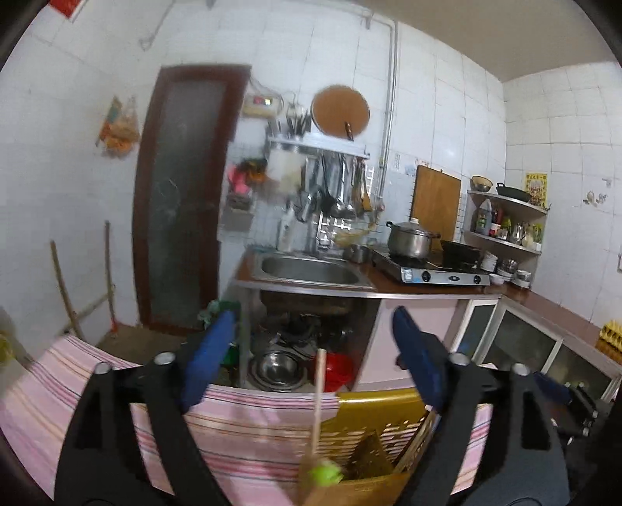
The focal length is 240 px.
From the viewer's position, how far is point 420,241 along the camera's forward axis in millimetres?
1134

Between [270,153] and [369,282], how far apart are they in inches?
31.92

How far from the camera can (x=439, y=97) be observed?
4.555 feet

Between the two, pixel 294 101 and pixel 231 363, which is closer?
pixel 231 363

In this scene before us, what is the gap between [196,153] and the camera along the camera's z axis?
4.143 feet

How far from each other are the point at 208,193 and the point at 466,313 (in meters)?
1.659

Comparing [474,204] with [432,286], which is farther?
[474,204]

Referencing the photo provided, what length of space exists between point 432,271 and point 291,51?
157.8cm

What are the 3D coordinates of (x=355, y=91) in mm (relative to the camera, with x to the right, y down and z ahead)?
(286, -996, 1282)

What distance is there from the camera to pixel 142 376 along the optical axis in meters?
0.066

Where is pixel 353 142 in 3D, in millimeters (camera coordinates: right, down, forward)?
(263, -653, 1371)

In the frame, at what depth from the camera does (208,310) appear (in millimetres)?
1256

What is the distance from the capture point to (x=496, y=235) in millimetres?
1437

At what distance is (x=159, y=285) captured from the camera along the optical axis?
141.0 centimetres

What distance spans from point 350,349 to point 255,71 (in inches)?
68.65

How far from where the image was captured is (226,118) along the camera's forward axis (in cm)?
123.7

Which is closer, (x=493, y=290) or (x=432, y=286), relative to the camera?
(x=432, y=286)
